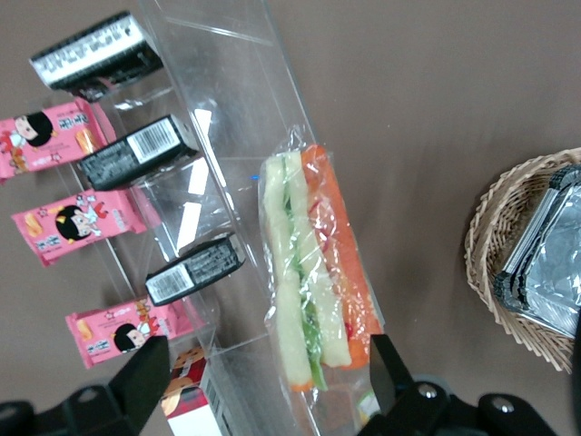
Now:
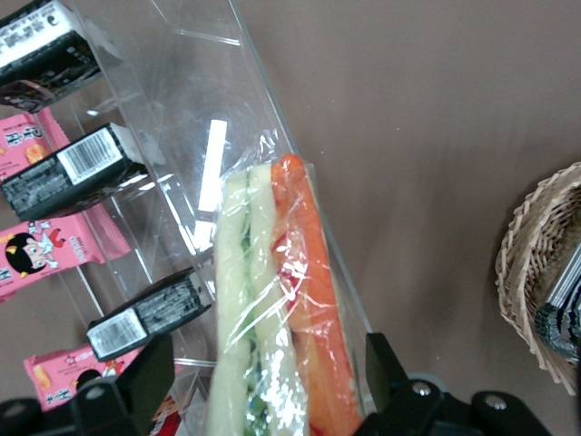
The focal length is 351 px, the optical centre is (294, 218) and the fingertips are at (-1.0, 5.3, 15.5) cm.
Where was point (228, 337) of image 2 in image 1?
[283, 270]
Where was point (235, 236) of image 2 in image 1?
[280, 203]
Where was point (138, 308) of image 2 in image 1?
[187, 263]
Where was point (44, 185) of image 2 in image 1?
[115, 163]
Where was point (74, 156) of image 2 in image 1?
[141, 140]
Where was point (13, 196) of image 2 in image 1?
[90, 171]
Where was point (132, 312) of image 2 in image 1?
[182, 266]
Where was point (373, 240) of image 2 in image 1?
[365, 220]
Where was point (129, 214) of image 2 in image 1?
[157, 193]
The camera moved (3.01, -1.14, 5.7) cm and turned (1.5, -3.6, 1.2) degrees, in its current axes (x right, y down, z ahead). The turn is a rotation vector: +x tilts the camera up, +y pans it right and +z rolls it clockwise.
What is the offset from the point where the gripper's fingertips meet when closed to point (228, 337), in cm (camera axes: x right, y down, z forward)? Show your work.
Match in image 1: (283, 270)
Lens distortion: small
With the camera's turn undone = (283, 270) rotated by (-1.5, 3.6, -1.2) degrees = (306, 279)
Parallax in x = 306 - 228 = 78 px
Pixels from centre = 306 - 294 = 12 px
Depth = (focal length * move right - pixels from centre * move ahead) / parallax = (351 * 3.01 - 12 * 5.7) / 78 = (1056.51 - 68.4) / 78 = 988.11 / 78 = 12.7 cm
Right of the camera = (x - centre x) * depth / focal length = (228 - 294) * 12.7 / 351 = -2.4 cm
Down from the camera = (y - centre y) * depth / focal length = (337 - 218) * 12.7 / 351 = 4.3 cm
From the fingertips = (right, down, depth) - fingertips = (-2.4, 4.3, 12.7) - (-1.0, 5.3, 15.5) = (-1.4, -1.0, -2.8) cm
Is that point where the fingertips would close? maybe
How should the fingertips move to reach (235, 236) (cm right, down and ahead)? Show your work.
Match in image 1: (280, 203)
Lens distortion: small
With the camera's turn undone = (280, 203) rotated by (-1.5, 3.6, -1.2) degrees = (302, 212)
Parallax in x = 302 - 235 = 67 px
Pixels from centre = 302 - 294 = 8 px
Depth = (focal length * move right - pixels from centre * move ahead) / parallax = (351 * 3.01 - 8 * 5.7) / 67 = (1056.51 - 45.6) / 67 = 1010.91 / 67 = 15.1 cm
Right of the camera = (x - centre x) * depth / focal length = (235 - 294) * 15.1 / 351 = -2.5 cm
Down from the camera = (y - centre y) * depth / focal length = (236 - 218) * 15.1 / 351 = 0.8 cm
From the fingertips = (right, down, depth) - fingertips = (-2.5, 0.8, 15.1) - (-1.0, 5.3, 15.5) = (-1.5, -4.5, -0.4) cm
Is that point where the fingertips would close? no
